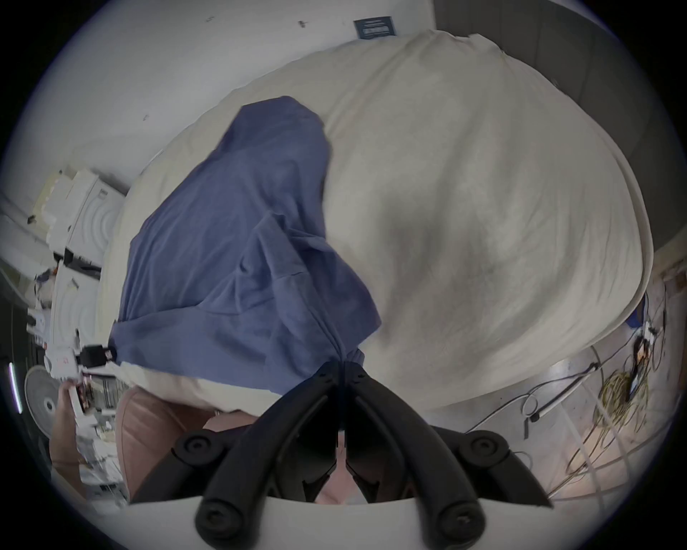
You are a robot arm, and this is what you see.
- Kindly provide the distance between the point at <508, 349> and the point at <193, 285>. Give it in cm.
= 37.4
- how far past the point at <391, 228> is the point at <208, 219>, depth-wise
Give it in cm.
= 8.1
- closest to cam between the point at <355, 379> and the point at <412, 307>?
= point at <355, 379>
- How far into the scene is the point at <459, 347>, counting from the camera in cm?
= 14.2
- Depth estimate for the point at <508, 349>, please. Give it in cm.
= 13.0
